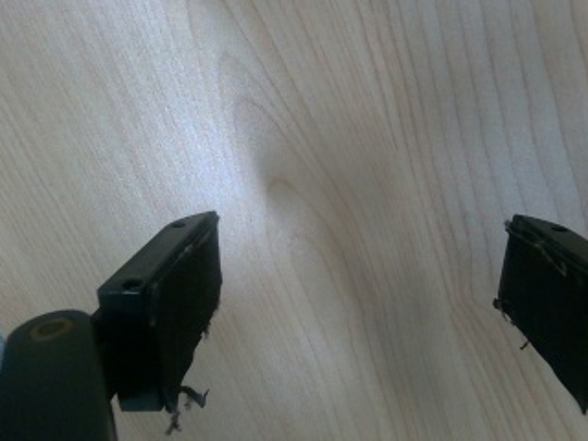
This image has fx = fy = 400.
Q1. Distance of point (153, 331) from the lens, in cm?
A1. It's about 7.0 centimetres away.

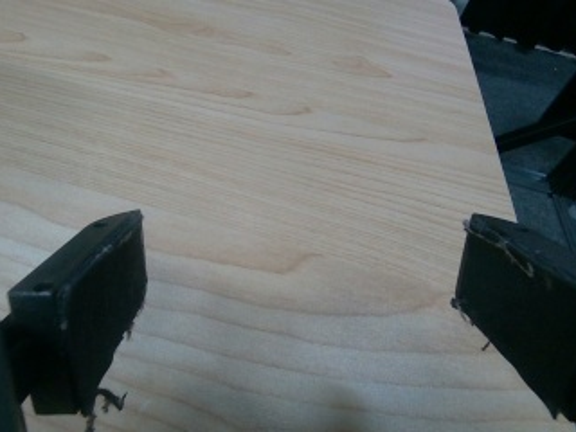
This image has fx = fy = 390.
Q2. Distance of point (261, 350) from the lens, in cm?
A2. It's about 12.3 centimetres away.

